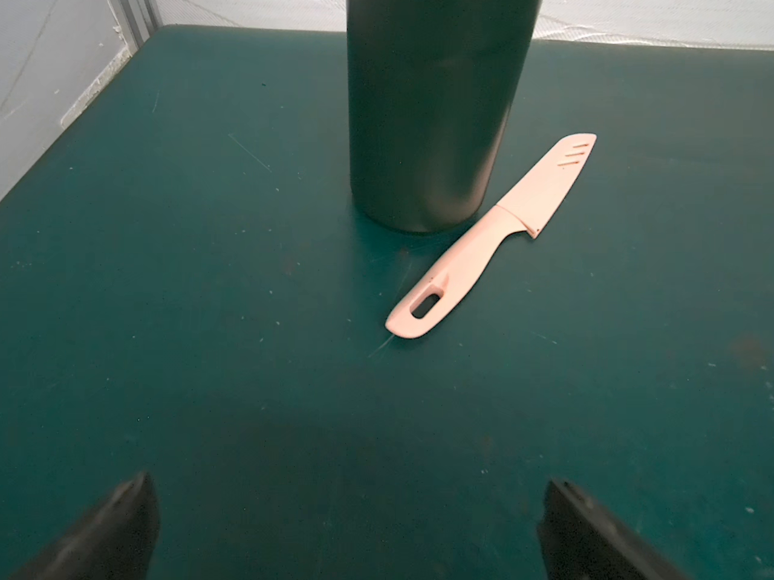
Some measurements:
Operator: Compute the lateral displacement of the pink knife from the center of the fingertips.
a) right: 7 cm
b) left: 7 cm
Robot: a) right: 7 cm
Operator: depth from camera for the pink knife
a) 8 cm
b) 21 cm
c) 35 cm
d) 13 cm
Robot: b) 21 cm
